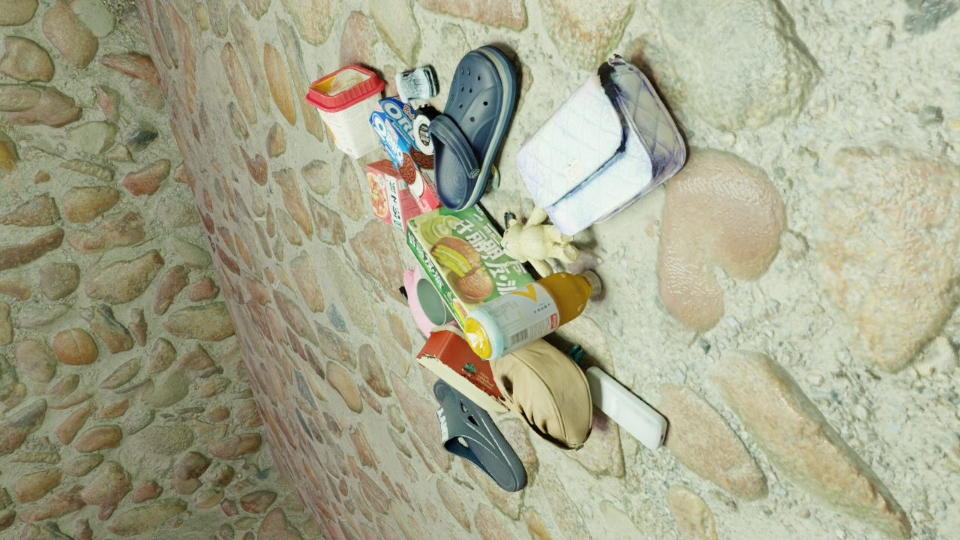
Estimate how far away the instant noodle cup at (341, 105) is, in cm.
118.7
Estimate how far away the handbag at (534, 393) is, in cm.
100.2
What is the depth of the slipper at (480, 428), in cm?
130.4
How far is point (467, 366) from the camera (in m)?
1.081
